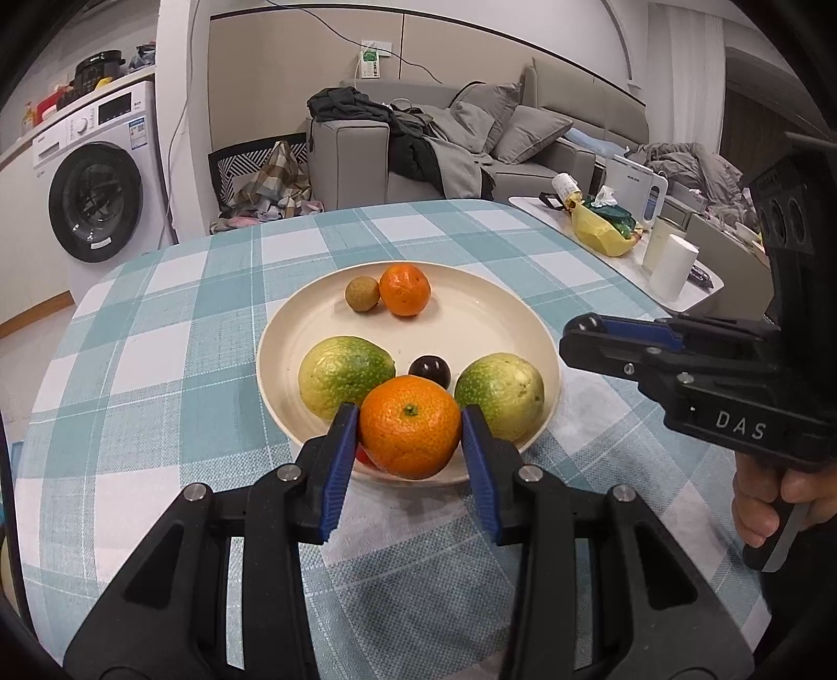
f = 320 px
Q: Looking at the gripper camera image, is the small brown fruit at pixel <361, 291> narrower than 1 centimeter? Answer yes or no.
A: No.
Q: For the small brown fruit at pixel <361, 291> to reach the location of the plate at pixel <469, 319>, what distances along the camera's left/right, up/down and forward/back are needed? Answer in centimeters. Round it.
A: Right 9 centimeters, then down 2 centimeters, then forward 2 centimeters.
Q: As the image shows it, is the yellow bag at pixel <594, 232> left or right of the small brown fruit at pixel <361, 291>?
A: Right.
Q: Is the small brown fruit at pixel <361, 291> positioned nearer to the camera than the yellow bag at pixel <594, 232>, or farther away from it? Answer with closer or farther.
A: Closer.
